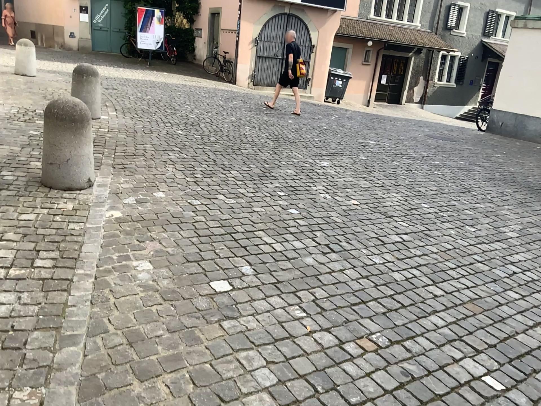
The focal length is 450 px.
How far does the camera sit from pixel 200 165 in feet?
15.7

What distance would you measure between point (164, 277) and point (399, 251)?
1.83 meters

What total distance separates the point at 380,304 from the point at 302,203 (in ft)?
5.50

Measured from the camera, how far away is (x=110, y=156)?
15.1 ft

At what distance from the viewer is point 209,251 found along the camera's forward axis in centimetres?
288

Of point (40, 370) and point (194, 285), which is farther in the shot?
point (194, 285)

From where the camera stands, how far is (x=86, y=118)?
3488 mm

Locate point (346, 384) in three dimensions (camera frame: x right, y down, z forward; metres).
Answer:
(0.34, 0.77, 1.91)

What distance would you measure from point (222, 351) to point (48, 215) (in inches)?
68.9

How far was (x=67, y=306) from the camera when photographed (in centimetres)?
212

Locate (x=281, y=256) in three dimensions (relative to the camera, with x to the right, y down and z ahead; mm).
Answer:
(100, 352, 3010)

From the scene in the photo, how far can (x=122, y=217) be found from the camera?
10.5 ft

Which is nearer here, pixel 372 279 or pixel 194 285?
pixel 194 285

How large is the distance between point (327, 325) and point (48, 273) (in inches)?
58.5

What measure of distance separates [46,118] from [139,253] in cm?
150

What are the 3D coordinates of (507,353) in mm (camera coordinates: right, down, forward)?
(1272, 791, 2375)

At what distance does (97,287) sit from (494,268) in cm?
285

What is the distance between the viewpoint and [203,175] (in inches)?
175

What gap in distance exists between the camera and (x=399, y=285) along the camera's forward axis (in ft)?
9.48

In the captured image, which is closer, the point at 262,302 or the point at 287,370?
the point at 287,370

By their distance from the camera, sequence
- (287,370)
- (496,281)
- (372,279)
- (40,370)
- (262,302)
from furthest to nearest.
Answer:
(496,281), (372,279), (262,302), (287,370), (40,370)

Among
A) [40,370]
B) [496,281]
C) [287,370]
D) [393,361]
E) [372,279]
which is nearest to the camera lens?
[40,370]

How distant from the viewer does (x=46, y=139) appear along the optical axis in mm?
3418
